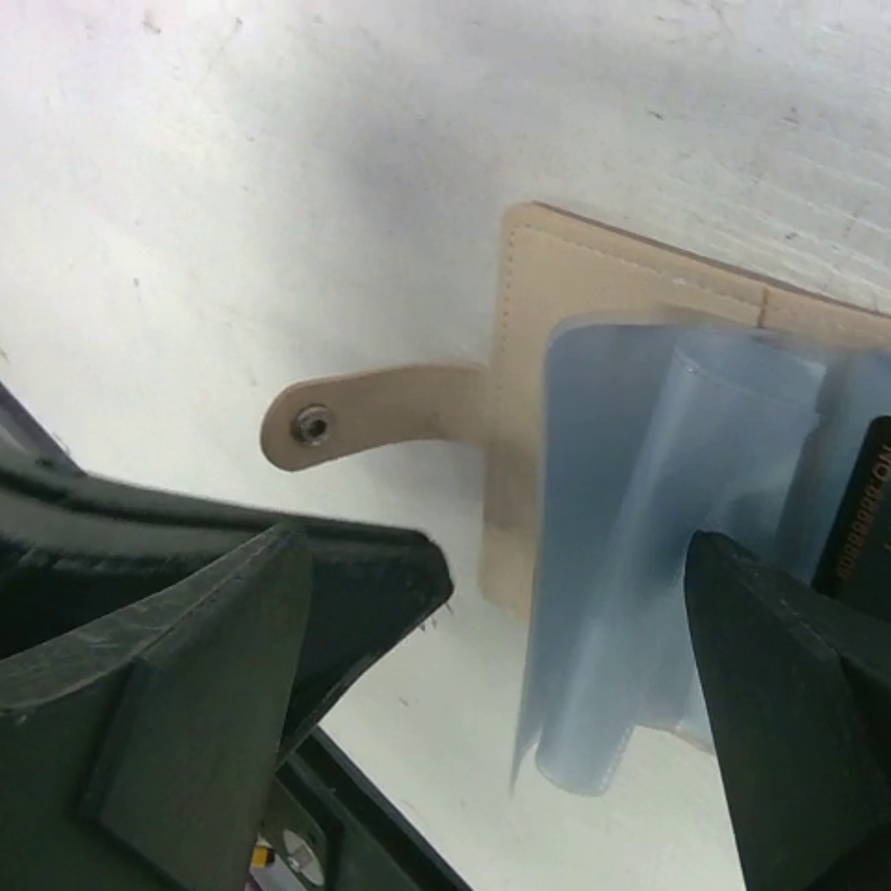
Which side edge of the frame is the small tan-brown folding card holder at (580, 270) closest to: right or left? right
To set a sponge in the opposite half of the image from the part of the small tan-brown folding card holder at (580, 270), should the robot put it in the left or right half? left
